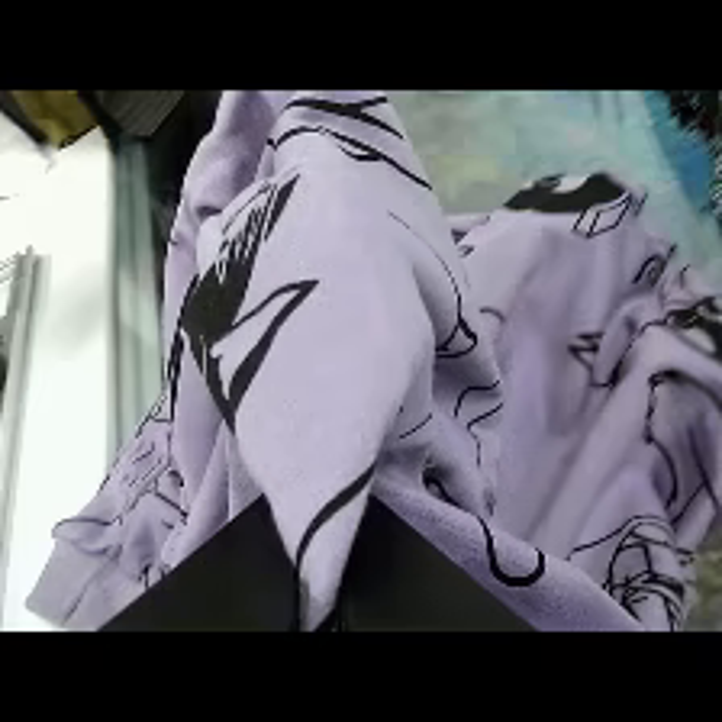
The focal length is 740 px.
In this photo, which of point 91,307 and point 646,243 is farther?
point 91,307

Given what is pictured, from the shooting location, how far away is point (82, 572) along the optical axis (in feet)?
1.475

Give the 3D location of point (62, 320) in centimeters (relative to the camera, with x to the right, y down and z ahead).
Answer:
(-23.4, -7.5, 68.9)

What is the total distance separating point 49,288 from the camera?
0.741 metres

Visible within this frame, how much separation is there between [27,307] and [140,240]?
13.1cm

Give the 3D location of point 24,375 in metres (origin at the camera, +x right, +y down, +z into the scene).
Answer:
(-0.254, -0.022, 0.650)

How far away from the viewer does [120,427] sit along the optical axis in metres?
0.562

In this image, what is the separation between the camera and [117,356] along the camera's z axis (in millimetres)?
638

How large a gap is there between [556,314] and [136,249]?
47.9 centimetres

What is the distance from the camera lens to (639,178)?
45.0 centimetres

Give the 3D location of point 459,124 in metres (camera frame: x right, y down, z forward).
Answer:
(0.114, -0.217, 0.578)

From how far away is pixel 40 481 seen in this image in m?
0.537

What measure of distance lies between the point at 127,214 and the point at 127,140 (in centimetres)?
19.1

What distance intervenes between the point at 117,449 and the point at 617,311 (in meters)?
0.350

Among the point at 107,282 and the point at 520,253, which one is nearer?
the point at 520,253

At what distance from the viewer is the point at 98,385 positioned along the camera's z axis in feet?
1.970

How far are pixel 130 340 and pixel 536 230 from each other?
1.239 ft

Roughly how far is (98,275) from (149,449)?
0.284 meters

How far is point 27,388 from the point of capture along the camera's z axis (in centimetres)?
63.3

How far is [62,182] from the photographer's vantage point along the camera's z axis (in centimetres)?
91.3

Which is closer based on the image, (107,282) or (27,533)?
(27,533)
